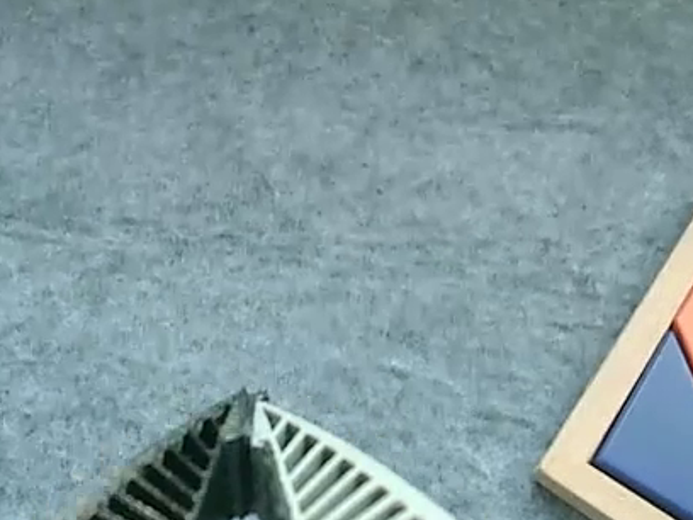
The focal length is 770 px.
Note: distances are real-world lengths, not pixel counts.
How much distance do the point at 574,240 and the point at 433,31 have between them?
10.3 centimetres

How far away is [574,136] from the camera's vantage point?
0.897ft

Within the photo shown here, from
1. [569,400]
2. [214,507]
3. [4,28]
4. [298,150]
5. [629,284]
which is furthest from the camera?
[4,28]

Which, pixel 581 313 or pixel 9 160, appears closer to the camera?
pixel 581 313

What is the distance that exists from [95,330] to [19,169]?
71mm

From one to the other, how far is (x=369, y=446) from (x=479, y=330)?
5.0 cm

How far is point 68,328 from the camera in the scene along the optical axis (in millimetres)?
228

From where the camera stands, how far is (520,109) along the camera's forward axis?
0.916 ft

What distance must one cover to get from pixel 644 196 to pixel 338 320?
0.111m

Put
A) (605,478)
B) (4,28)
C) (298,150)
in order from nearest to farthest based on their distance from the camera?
(605,478)
(298,150)
(4,28)

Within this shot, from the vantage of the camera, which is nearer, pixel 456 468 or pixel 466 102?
pixel 456 468

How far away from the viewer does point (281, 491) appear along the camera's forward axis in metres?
0.105

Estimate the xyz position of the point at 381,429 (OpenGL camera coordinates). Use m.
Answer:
(0.010, -0.048, -0.215)

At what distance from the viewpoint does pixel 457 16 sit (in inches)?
12.02

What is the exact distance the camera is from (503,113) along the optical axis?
27.8 cm

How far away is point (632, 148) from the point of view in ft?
0.890

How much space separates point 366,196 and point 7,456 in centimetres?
13.6

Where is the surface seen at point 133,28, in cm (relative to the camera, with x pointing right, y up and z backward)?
(-8.3, 9.0, -29.8)

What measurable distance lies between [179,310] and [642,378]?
5.29 inches

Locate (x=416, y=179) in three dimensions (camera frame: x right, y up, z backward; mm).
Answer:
(23, 27, -260)

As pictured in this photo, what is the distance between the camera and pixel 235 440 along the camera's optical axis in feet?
0.385

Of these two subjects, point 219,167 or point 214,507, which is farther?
point 219,167

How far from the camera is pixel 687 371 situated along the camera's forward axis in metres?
0.217
